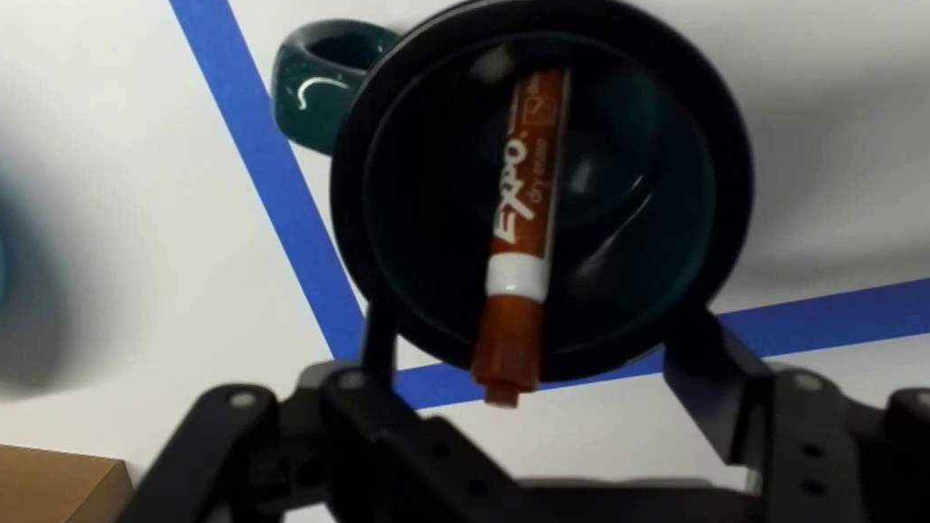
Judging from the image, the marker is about 0.10 meters long.
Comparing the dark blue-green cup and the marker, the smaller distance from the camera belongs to the dark blue-green cup.
